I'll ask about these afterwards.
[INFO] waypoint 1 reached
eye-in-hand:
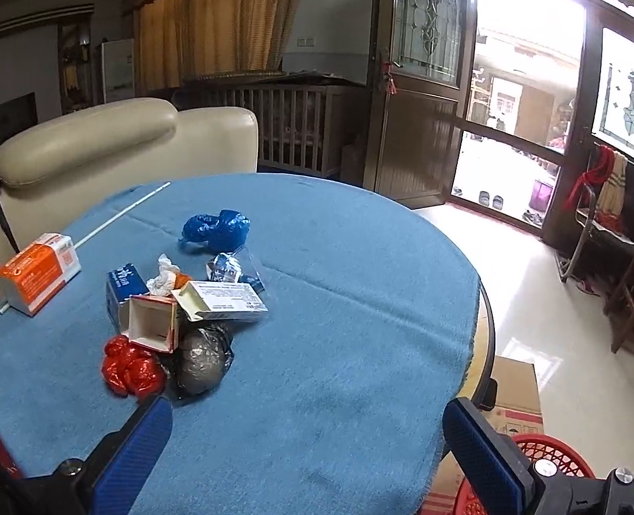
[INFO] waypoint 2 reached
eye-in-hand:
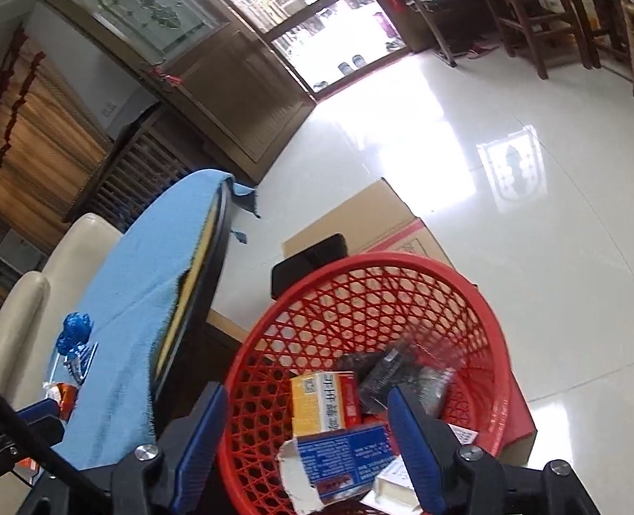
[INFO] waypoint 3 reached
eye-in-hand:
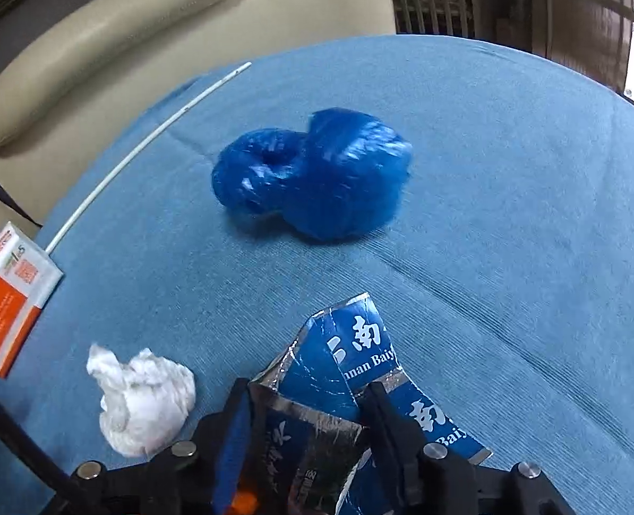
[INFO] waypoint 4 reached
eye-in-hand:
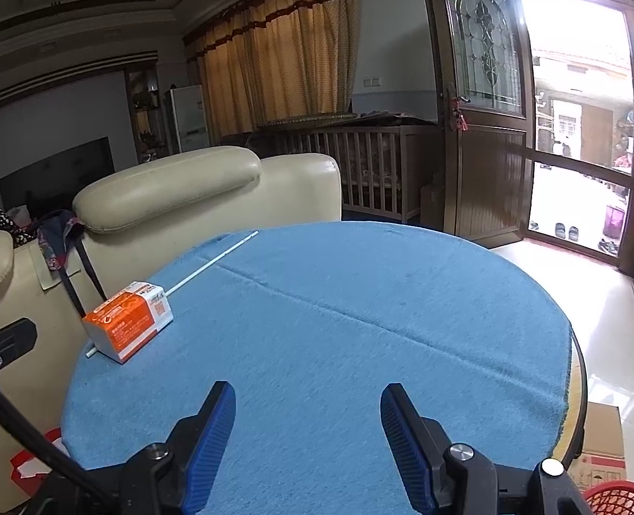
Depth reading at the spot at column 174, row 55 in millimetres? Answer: 3796 mm
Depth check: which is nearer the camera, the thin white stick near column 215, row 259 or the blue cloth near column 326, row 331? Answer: the blue cloth
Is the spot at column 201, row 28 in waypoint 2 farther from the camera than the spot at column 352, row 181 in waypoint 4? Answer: nope
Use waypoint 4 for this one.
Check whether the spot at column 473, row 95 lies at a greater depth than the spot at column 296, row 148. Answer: nope
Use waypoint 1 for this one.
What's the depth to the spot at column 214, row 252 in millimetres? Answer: 519 mm
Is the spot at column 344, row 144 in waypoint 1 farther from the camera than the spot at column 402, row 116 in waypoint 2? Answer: yep
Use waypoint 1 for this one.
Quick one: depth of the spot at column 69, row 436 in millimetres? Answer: 217 mm
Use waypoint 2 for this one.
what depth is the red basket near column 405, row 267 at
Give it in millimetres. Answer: 258 mm
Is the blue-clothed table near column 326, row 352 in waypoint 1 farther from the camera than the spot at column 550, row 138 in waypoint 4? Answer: nope
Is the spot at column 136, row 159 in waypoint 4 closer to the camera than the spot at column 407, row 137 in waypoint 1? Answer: nope
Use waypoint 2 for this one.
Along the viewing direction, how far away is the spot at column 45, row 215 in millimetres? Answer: 3063 mm
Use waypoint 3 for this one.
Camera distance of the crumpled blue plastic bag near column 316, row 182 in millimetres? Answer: 150 mm
